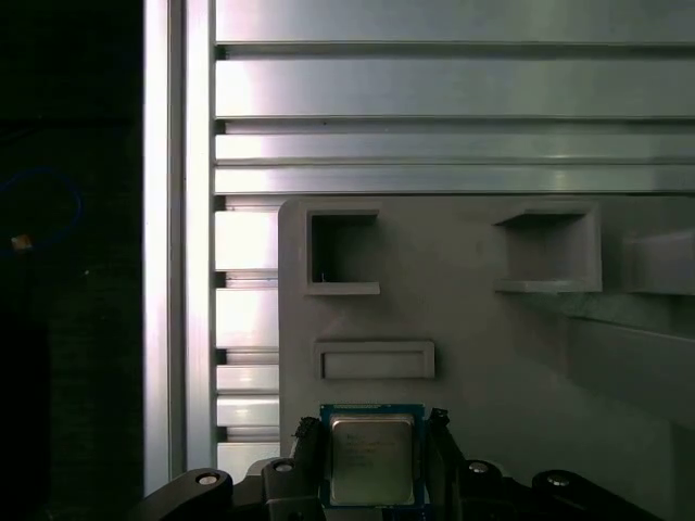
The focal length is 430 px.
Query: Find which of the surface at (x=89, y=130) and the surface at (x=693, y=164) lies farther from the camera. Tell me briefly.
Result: Farther: the surface at (x=89, y=130)
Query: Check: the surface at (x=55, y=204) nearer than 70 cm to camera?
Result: no
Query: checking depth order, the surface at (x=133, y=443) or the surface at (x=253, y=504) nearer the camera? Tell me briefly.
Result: The surface at (x=253, y=504), by the look of it.
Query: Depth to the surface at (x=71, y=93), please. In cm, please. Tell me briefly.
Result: It's roughly 107.3 cm from the lens.
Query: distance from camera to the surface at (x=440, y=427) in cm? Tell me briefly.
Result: 15.0 cm from the camera.
